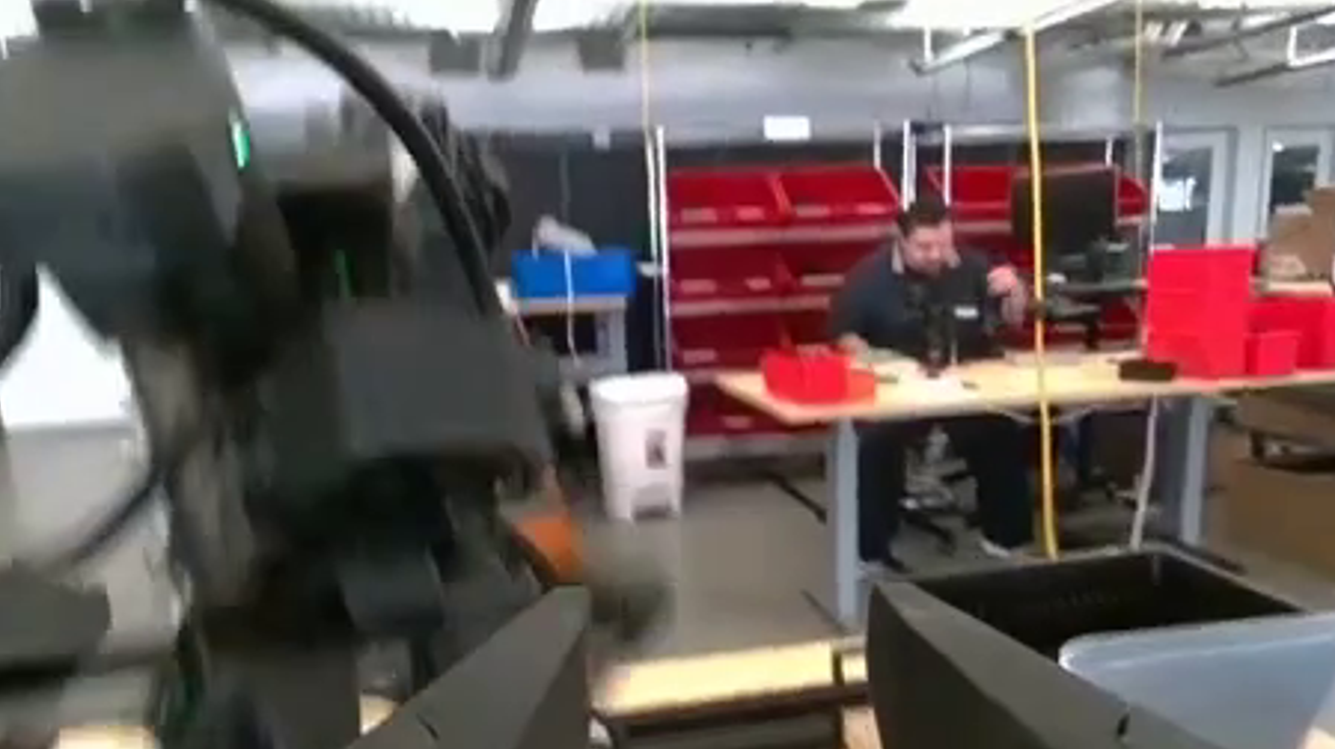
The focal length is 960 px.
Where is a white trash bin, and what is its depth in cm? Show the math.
Location: (640, 402)
Opposite edges: (640, 375), (640, 509)
Apparent size = 509 − 375 = 134 px
Real size ≈ 54.2 cm
Distance from the camera = focal length × real size ÷ apparent size = 960 × 54.2 ÷ 134 = 388.3 cm
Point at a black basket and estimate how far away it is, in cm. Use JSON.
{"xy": [1056, 601], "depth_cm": 45.7}
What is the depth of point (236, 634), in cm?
21.1
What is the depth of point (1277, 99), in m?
4.601
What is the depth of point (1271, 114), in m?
4.601
